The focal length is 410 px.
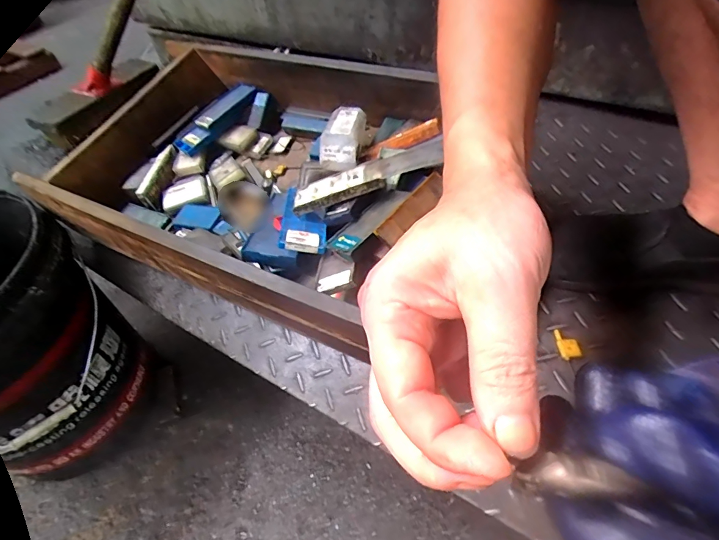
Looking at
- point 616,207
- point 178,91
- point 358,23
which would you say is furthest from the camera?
point 358,23

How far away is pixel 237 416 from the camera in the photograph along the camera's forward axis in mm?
695

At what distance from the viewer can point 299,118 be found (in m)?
0.578

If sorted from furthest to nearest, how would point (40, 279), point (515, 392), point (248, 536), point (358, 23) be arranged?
point (358, 23) → point (248, 536) → point (40, 279) → point (515, 392)

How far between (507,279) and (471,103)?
12.3 centimetres

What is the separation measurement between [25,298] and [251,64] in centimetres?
40.4

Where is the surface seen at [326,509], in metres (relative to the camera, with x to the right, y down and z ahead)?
(-0.047, 0.341, 0.591)

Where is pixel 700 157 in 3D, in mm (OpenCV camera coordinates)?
(300, -99, 366)

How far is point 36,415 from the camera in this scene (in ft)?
1.703

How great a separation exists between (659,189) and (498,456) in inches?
21.90

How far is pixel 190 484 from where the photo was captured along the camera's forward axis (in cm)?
63.9

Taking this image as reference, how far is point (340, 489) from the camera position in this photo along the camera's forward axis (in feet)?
1.992

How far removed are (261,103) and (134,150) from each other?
185 mm

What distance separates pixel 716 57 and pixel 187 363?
0.781 m

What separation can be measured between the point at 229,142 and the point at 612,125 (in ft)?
1.846

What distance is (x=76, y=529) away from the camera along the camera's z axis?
0.597 metres

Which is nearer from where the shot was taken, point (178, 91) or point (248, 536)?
point (248, 536)

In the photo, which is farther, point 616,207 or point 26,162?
point 26,162

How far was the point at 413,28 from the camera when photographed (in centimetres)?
68.4

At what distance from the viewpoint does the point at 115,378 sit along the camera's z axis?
24.04 inches

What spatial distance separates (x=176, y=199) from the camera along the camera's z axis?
550mm

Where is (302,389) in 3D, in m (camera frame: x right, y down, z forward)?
(-0.061, 0.129, 0.446)

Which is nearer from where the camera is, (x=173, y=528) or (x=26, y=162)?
(x=173, y=528)
